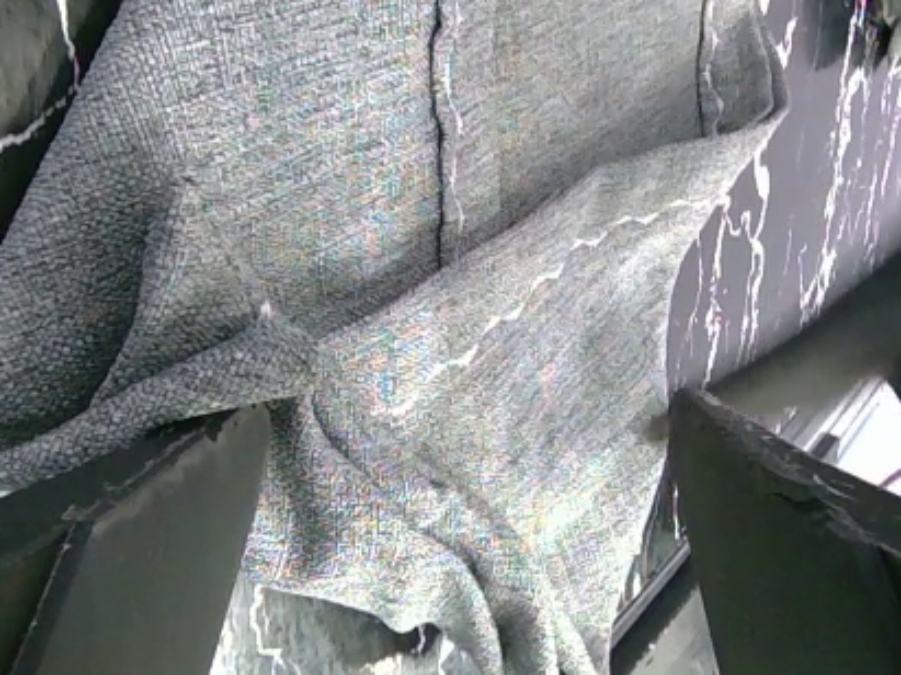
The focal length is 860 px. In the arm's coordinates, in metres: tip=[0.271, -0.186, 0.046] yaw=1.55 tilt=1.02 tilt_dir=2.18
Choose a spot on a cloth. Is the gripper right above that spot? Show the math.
Cloth: at (435, 77)
Where the gripper would land: (331, 364)
Gap right in the picture: about 0.038 m
Gap up in the picture: about 0.052 m
Picture right, in the arm's axes = (cos(yaw), sin(yaw)) = (cos(1.55), sin(1.55)) = (0.021, 1.000)
Picture up, in the arm's axes = (-sin(yaw), cos(yaw)) = (-1.000, 0.021)
Move = gap right * picture right + gap up * picture up = 0.038 * (0.021, 1.000) + 0.052 * (-1.000, 0.021) = (-0.051, 0.039) m
Target = tip + move = (0.271, -0.186) + (-0.051, 0.039) = (0.220, -0.147) m
Length of the move = sqrt((-0.051)^2 + 0.039^2) = 0.064 m
Lined up (within 0.02 m)? 0.064 >= 0.02, so no
